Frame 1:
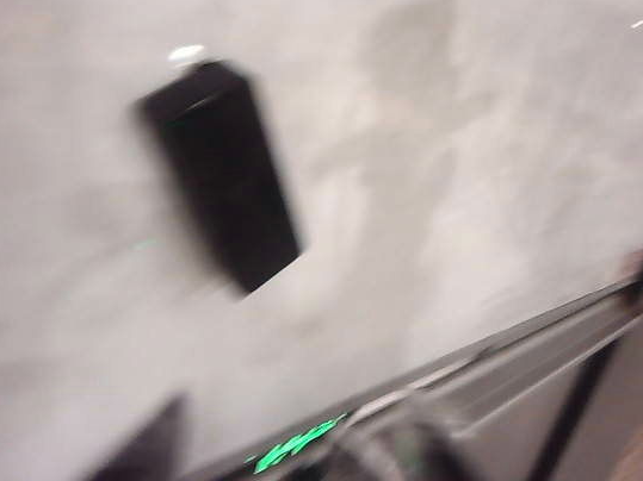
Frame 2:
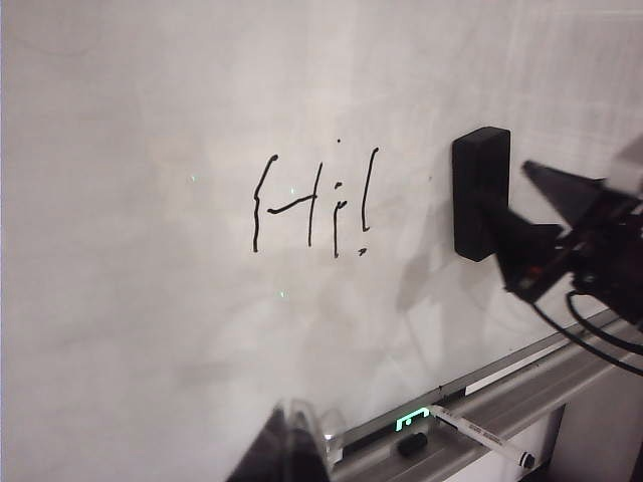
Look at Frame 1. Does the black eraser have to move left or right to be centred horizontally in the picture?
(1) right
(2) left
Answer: (1) right
